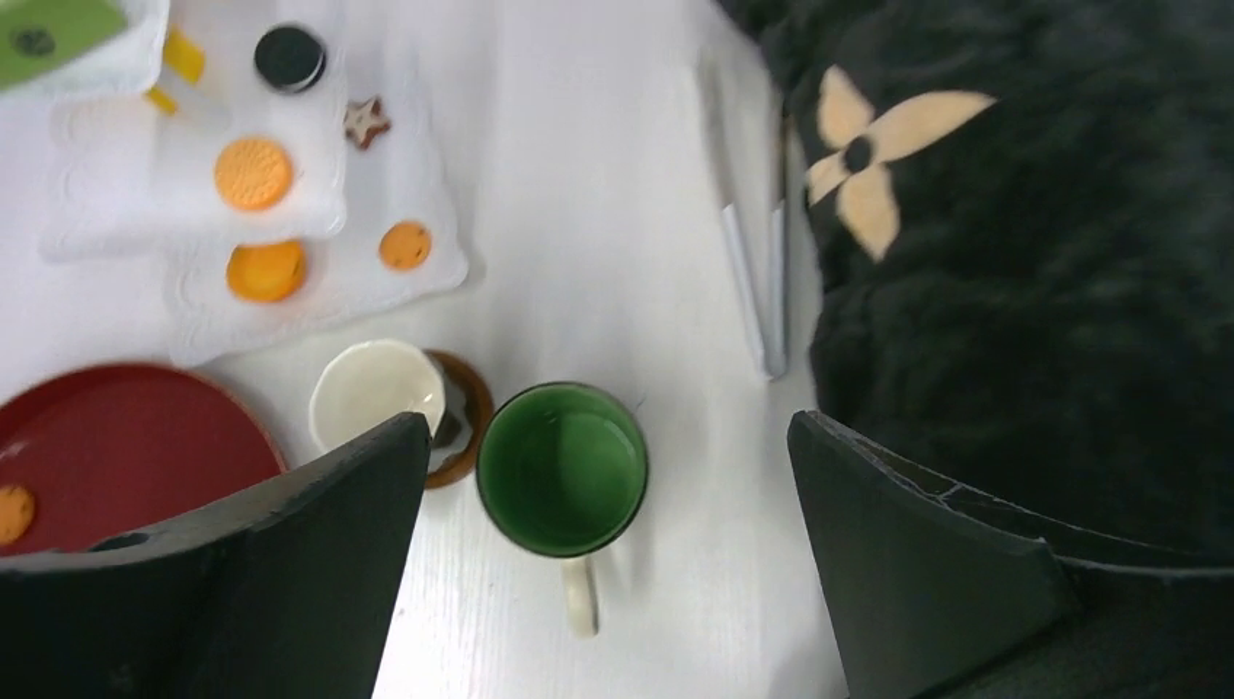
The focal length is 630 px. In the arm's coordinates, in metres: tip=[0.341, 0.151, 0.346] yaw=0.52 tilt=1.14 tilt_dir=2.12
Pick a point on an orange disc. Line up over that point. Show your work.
Orange disc: at (255, 160)
Going straight down, the gripper lands at: (630, 478)
Offset right in the image ≈ -0.238 m
Offset up in the image ≈ 0.196 m
Image right, in the arm's axes = (cos(yaw), sin(yaw)) = (cos(0.52), sin(0.52)) = (0.868, 0.497)
Image up, in the arm's axes = (-sin(yaw), cos(yaw)) = (-0.497, 0.868)
Move = offset right × image right + offset up × image up = -0.238 × (0.868, 0.497) + 0.196 × (-0.497, 0.868) = (-0.304, 0.052) m
Goal = tip + move = (0.341, 0.151) + (-0.304, 0.052) = (0.037, 0.203) m
Length of the move = √((-0.304)² + 0.052²) = 0.308 m
Already lined up (within 0.02 m)? 0.308 ≥ 0.02, so no
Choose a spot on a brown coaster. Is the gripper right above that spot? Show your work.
Brown coaster: at (456, 466)
Going straight down, the gripper lands at: (630, 478)
Offset right in the image ≈ -0.134 m
Offset up in the image ≈ 0.015 m
Image right, in the arm's axes = (cos(yaw), sin(yaw)) = (cos(0.52), sin(0.52)) = (0.868, 0.497)
Image up, in the arm's axes = (-sin(yaw), cos(yaw)) = (-0.497, 0.868)
Move = offset right × image right + offset up × image up = -0.134 × (0.868, 0.497) + 0.015 × (-0.497, 0.868) = (-0.124, -0.054) m
Goal = tip + move = (0.341, 0.151) + (-0.124, -0.054) = (0.217, 0.097) m
Length of the move = √((-0.124)² + (-0.054)²) = 0.135 m
Lined up (within 0.02 m)? 0.135 ≥ 0.02, so no
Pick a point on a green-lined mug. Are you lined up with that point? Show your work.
Green-lined mug: at (563, 447)
Going straight down, the gripper lands at: (630, 478)
Offset right in the image ≈ -0.053 m
Offset up in the image ≈ 0.029 m
Image right, in the arm's axes = (cos(yaw), sin(yaw)) = (cos(0.52), sin(0.52)) = (0.868, 0.497)
Image up, in the arm's axes = (-sin(yaw), cos(yaw)) = (-0.497, 0.868)
Move = offset right × image right + offset up × image up = -0.053 × (0.868, 0.497) + 0.029 × (-0.497, 0.868) = (-0.060, -0.001) m
Goal = tip + move = (0.341, 0.151) + (-0.060, -0.001) = (0.281, 0.150) m
Length of the move = √((-0.060)² + (-0.001)²) = 0.060 m
Lined up (within 0.02 m)? 0.060 ≥ 0.02, so no
